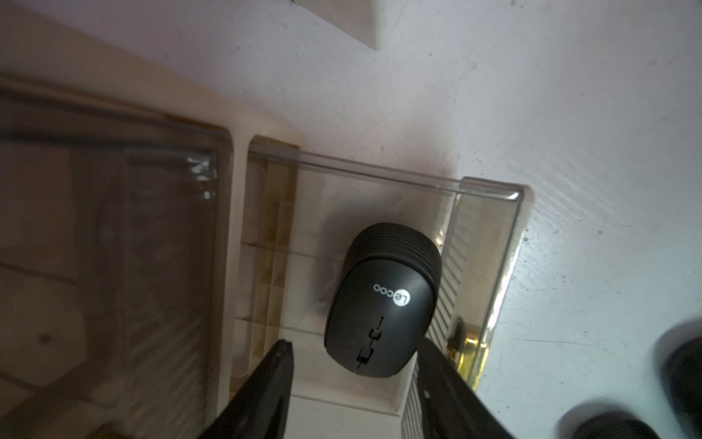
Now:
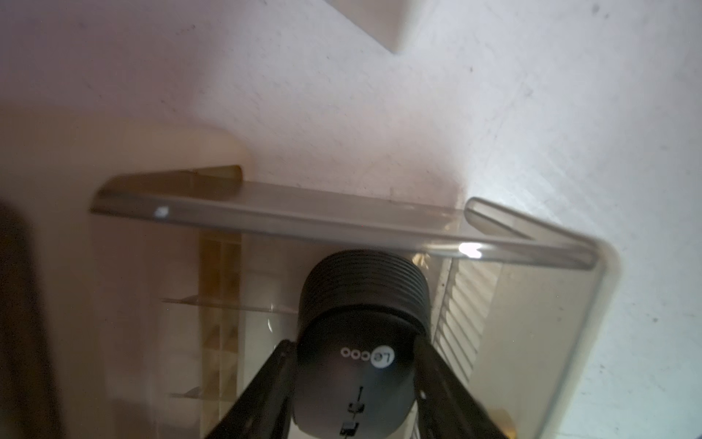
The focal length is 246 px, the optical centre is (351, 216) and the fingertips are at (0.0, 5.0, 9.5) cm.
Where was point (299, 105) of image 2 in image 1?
[313, 92]
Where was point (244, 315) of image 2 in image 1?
[290, 261]
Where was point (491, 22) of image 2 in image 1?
[440, 20]
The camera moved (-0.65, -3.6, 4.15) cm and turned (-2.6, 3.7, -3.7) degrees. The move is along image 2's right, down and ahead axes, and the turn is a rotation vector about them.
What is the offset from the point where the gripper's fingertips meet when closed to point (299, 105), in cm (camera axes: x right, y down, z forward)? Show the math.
In image 1: (313, 92)
Lens distortion: small, but non-square pixels can throw off triangulation
Estimated depth ≈ 11.1 cm
Right of the camera ≈ -2.3 cm
Down from the camera ≈ -4.7 cm
From the fingertips = (right, down, depth) − fingertips = (-2.3, -4.7, 11.1) − (0.0, 5.0, 9.5) = (-2.3, -9.7, 1.6) cm
Would the fingertips close on that exact spot? no
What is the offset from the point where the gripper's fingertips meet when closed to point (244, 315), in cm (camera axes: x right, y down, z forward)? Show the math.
In image 1: (290, 261)
Lens distortion: small
Corrected for the turn = (290, 261) rotated by (2.6, -3.7, 3.7) degrees = (271, 246)
Disparity in y = 246 − 315 = -69 px
Pixels from centre = 246 − 216 = 30 px
Depth = (focal length × move down − pixels from centre × move ahead) ÷ disparity = (246 × (-3.6) − 30 × 4.15) ÷ (-69) = (-885.6 − 124.5) ÷ (-69) = -1010.1 ÷ (-69) = 14.6 cm
Right of the camera ≈ -6.4 cm
Down from the camera ≈ 5.6 cm
From the fingertips = (right, down, depth) − fingertips = (-6.4, 5.6, 14.6) − (0.0, 5.0, 9.5) = (-6.4, 0.6, 5.1) cm
Would the fingertips close on that exact spot? no
